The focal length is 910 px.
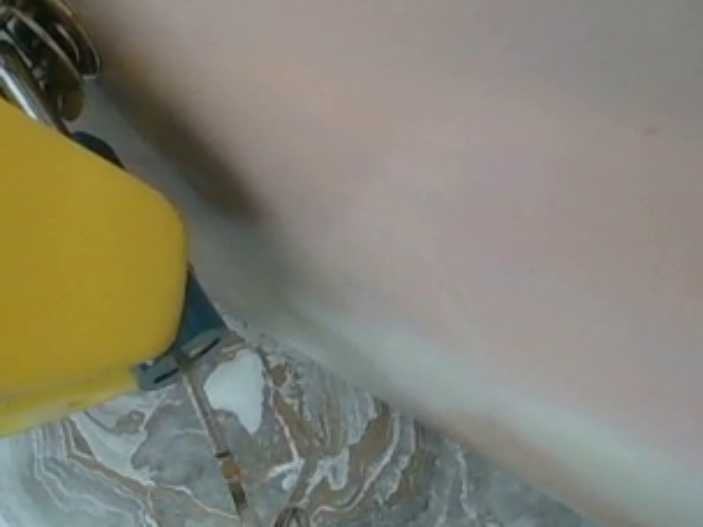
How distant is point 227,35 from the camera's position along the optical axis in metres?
0.074

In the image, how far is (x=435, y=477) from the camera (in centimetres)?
18.4

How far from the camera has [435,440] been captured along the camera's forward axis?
0.187 m

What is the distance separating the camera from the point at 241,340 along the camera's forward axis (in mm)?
224

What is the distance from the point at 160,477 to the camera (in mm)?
218

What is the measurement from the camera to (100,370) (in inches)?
3.20

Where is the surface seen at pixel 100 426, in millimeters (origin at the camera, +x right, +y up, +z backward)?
(-67, -43, -235)

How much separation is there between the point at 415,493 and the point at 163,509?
0.217 feet

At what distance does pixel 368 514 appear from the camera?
187mm

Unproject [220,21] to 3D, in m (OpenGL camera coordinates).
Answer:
(-0.011, 0.020, -0.073)

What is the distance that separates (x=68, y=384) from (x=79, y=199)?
0.66 inches

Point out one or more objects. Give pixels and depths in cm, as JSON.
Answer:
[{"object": "key", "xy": [232, 474], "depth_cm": 20.3}]

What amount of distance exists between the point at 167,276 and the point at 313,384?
12.4cm

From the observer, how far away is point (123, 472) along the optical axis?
0.224 m
